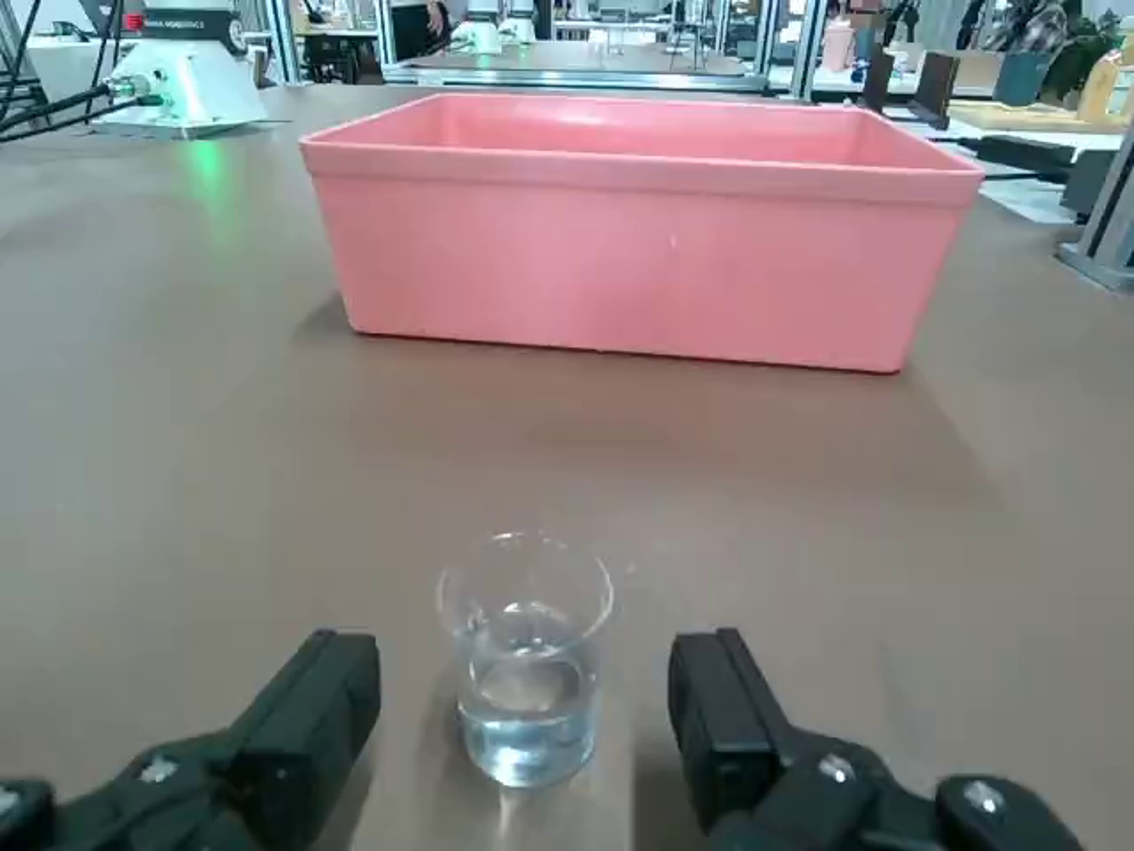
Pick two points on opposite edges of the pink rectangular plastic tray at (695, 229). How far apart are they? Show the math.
Actual span ≈ 29.9 cm
Opposite edges: (319, 198), (948, 246)
Span in pixels = √((948 − 319)² + (246 − 198)²) = 631 px
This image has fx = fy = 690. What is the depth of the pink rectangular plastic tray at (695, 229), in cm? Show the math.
Distance = focal length × actual span ÷ span in pixels = 690 × 29.9 ÷ 631 = 32.7 cm
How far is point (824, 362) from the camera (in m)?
0.35
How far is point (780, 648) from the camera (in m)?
0.20
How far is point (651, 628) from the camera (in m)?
0.20
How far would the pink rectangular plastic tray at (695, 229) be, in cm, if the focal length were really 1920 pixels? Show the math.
Distance = focal length × actual span ÷ span in pixels = 1920 × 29.9 ÷ 631 = 91.0 cm
